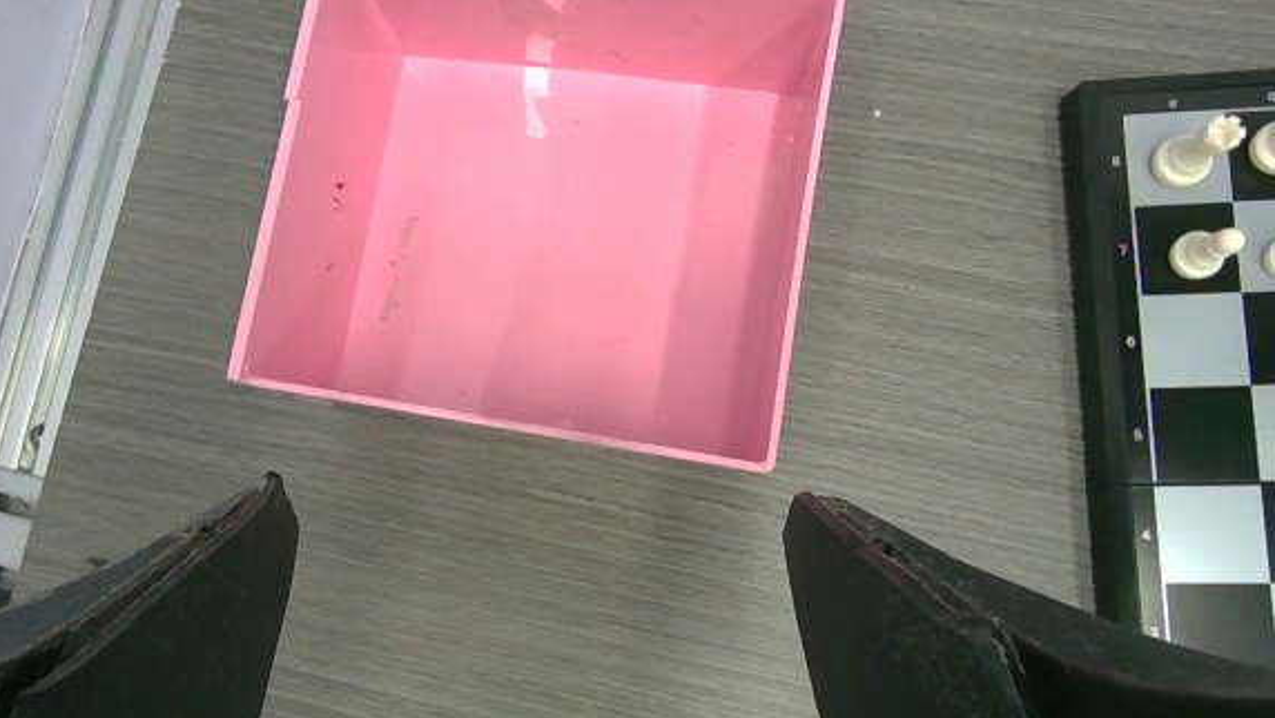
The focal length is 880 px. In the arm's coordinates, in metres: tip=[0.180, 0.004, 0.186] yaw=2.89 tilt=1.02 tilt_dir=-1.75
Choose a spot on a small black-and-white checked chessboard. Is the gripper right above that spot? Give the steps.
Small black-and-white checked chessboard: at (1178, 351)
Where the gripper would land: (607, 525)
Error right in the image ≈ 0.192 m
Error up in the image ≈ 0.056 m
Image right, in the arm's axes = (cos(yaw), sin(yaw)) = (cos(2.89), sin(2.89)) = (-0.969, 0.249)
Image up, in the arm's axes = (-sin(yaw), cos(yaw)) = (-0.249, -0.969)
Move = error right * image right + error up * image up = 0.192 * (-0.969, 0.249) + 0.056 * (-0.249, -0.969) = (-0.200, -0.006) m
New position = tip + move = (0.180, 0.004) + (-0.200, -0.006) = (-0.020, -0.002) m
Distance to move = sqrt((-0.200)^2 + (-0.006)^2) = 0.200 m
Lined up (within 0.02 m)? 0.200 >= 0.02, so no
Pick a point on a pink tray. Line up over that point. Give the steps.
Pink tray: at (533, 226)
Where the gripper would land: (607, 525)
Error right in the image ≈ -0.027 m
Error up in the image ≈ 0.113 m
Image right, in the arm's axes = (cos(yaw), sin(yaw)) = (cos(2.89), sin(2.89)) = (-0.969, 0.249)
Image up, in the arm's axes = (-sin(yaw), cos(yaw)) = (-0.249, -0.969)
Move = error right * image right + error up * image up = -0.027 * (-0.969, 0.249) + 0.113 * (-0.249, -0.969) = (-0.002, -0.116) m
New position = tip + move = (0.180, 0.004) + (-0.002, -0.116) = (0.178, -0.112) m
Distance to move = sqrt((-0.002)^2 + (-0.116)^2) = 0.116 m
Lined up already (within 0.02 m)? 0.116 >= 0.02, so no
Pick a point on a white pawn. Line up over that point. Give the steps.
White pawn: at (1182, 159)
Where the gripper would land: (607, 525)
Error right in the image ≈ 0.195 m
Error up in the image ≈ 0.118 m
Image right, in the arm's axes = (cos(yaw), sin(yaw)) = (cos(2.89), sin(2.89)) = (-0.969, 0.249)
Image up, in the arm's axes = (-sin(yaw), cos(yaw)) = (-0.249, -0.969)
Move = error right * image right + error up * image up = 0.195 * (-0.969, 0.249) + 0.118 * (-0.249, -0.969) = (-0.218, -0.066) m
New position = tip + move = (0.180, 0.004) + (-0.218, -0.066) = (-0.038, -0.062) m
Distance to move = sqrt((-0.218)^2 + (-0.066)^2) = 0.228 m
Lined up already (within 0.02 m)? 0.228 >= 0.02, so no
